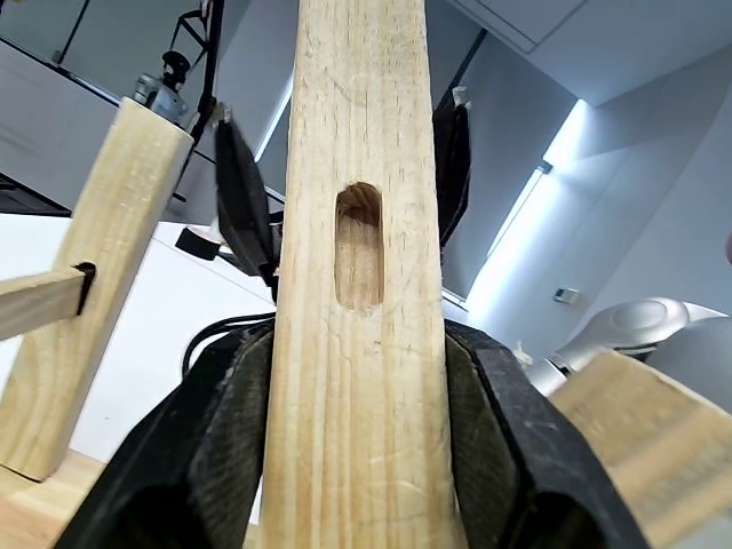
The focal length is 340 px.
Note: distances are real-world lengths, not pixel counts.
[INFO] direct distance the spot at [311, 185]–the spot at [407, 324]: 43 mm.
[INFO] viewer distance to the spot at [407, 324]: 80 mm.
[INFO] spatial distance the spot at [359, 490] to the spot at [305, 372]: 26 mm.
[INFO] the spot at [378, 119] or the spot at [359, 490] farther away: The spot at [378, 119].
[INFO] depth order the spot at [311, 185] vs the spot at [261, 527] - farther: The spot at [311, 185].
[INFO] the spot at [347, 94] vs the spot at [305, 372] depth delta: 24 mm.
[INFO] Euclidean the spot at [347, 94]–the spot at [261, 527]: 109 mm.
